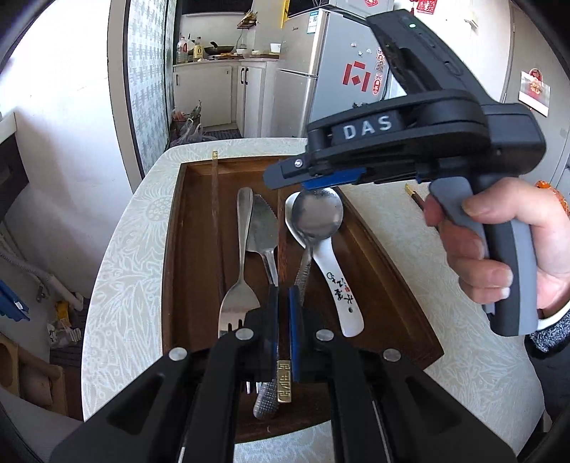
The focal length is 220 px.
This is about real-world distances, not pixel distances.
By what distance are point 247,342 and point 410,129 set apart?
0.332 ft

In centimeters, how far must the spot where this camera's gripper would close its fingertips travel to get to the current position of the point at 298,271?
3.2

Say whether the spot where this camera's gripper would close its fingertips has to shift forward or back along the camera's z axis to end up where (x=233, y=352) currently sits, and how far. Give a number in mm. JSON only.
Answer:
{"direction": "back", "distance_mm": 65}

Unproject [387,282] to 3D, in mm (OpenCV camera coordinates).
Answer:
(89, 40, 168)

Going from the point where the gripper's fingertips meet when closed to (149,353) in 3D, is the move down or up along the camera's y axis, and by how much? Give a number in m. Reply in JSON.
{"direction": "down", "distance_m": 0.050}

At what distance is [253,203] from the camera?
220mm

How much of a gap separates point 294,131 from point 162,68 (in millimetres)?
1138

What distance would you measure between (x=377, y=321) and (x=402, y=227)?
0.15 meters

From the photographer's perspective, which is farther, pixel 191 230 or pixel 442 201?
pixel 191 230

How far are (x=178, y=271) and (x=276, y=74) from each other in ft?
3.91

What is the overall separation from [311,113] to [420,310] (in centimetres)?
87.9

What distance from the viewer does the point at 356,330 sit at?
0.451 feet

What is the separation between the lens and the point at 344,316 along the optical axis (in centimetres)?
14.1

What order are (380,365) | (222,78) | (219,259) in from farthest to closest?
(222,78) > (219,259) > (380,365)

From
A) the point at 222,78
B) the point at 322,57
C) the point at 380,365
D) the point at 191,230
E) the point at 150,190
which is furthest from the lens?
the point at 222,78

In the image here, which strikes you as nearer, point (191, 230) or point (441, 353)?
point (441, 353)

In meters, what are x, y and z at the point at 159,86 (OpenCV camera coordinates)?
(-0.799, -0.959, 0.991)

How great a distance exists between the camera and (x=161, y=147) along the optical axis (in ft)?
3.86

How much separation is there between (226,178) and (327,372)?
24.5 cm

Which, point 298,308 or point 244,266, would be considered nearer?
point 298,308

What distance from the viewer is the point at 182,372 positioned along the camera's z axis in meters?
0.06

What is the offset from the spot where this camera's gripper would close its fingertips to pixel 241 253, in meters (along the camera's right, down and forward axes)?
(-0.033, -0.021, 0.038)

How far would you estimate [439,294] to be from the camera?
0.598 ft

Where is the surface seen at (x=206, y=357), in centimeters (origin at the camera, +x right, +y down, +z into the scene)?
(-2.9, 4.5, 6.9)

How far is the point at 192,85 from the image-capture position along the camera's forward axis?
4.898ft

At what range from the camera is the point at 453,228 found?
0.10 meters

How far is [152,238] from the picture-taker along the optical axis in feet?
0.64
